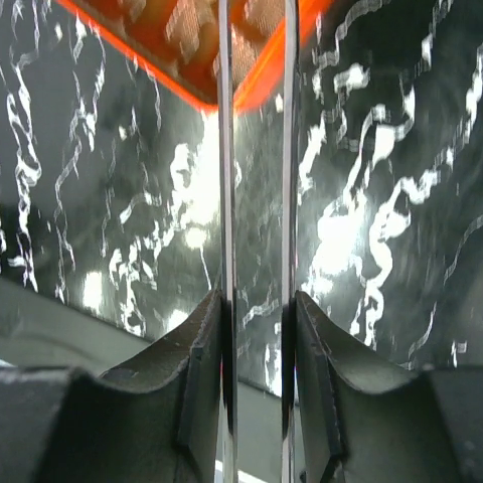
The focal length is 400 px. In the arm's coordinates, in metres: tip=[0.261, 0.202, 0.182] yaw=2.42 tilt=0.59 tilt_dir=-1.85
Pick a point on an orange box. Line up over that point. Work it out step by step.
Orange box: pixel (171, 35)
Where the gripper would land: (323, 199)
Gap right in the picture ≈ -0.109 m
Gap up in the picture ≈ 0.116 m
Picture right, in the arm's axes = (cos(yaw), sin(yaw)) = (cos(2.42), sin(2.42)) = (-0.751, 0.661)
Picture up, in the arm's axes = (-sin(yaw), cos(yaw)) = (-0.661, -0.751)
Move = gap right × picture right + gap up × picture up = -0.109 × (-0.751, 0.661) + 0.116 × (-0.661, -0.751) = (0.005, -0.159) m
Target = tip + move = (0.261, 0.202) + (0.005, -0.159) = (0.266, 0.043) m
Distance to move = √(0.005² + (-0.159)²) = 0.159 m
Already lined up (within 0.02 m)? 0.159 ≥ 0.02, so no
